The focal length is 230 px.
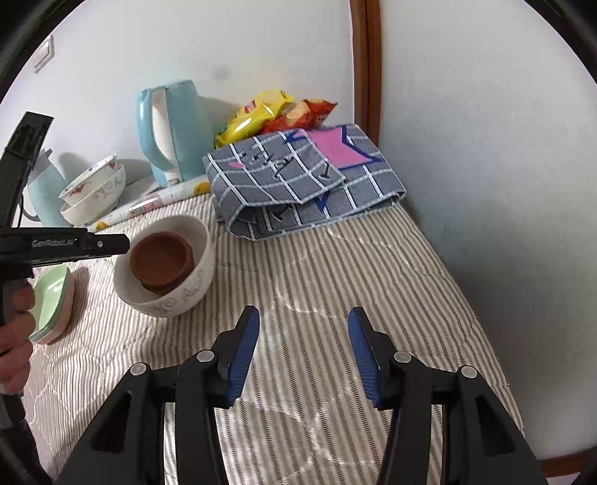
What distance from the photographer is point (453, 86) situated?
24.1 cm

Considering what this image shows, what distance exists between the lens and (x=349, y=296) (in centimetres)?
22.7

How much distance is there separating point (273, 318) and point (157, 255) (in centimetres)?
14.5

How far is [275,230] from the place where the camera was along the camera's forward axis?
0.960 feet

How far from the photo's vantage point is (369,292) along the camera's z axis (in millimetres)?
227

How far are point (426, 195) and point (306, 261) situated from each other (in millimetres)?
311

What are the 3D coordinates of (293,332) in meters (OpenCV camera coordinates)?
(-0.005, 0.083, 0.205)

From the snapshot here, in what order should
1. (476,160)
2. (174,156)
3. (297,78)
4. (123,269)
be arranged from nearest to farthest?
(123,269)
(476,160)
(174,156)
(297,78)

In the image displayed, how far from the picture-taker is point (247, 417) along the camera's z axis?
0.150m

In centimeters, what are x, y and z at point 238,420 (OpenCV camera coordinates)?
(-5.1, 14.7, 14.7)

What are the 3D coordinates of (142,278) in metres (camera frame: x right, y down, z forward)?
(-0.159, 0.035, 0.198)

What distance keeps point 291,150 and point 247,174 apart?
0.260 feet

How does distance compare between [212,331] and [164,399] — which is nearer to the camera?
[164,399]

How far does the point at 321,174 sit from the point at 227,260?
17.3cm

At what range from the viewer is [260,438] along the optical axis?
0.136 meters

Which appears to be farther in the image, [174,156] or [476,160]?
[174,156]

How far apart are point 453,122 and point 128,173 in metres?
0.723

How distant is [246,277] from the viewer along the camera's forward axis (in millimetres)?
253

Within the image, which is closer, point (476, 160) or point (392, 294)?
point (392, 294)

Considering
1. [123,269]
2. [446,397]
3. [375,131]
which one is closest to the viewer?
[446,397]

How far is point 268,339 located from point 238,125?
1.265 feet

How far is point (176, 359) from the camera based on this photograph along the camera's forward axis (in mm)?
186

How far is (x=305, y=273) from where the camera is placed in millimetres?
251
